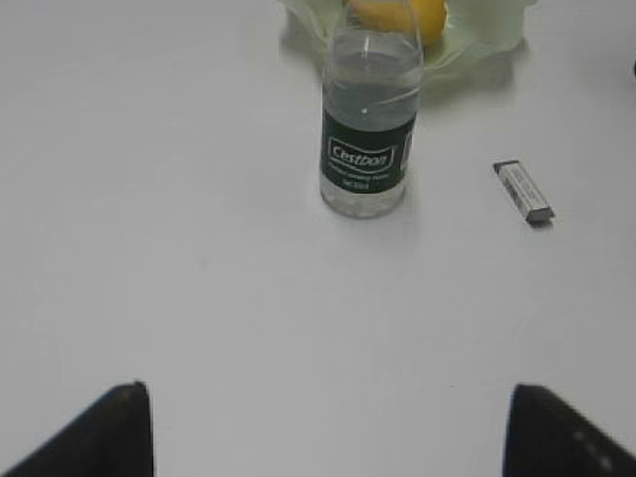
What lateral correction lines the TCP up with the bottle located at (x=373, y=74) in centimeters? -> right 3.1 cm
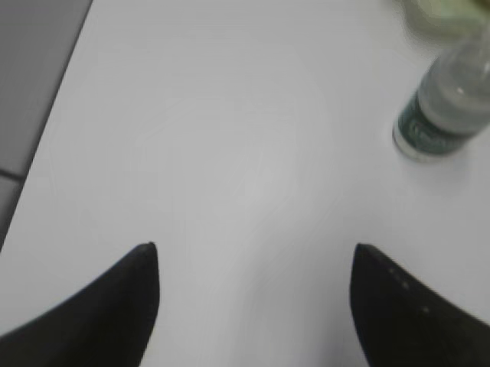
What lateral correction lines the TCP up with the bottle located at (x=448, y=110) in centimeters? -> right 13.4 cm
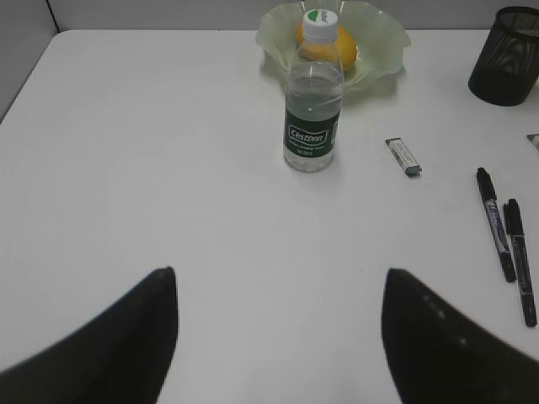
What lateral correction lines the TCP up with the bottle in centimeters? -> right 3.9 cm
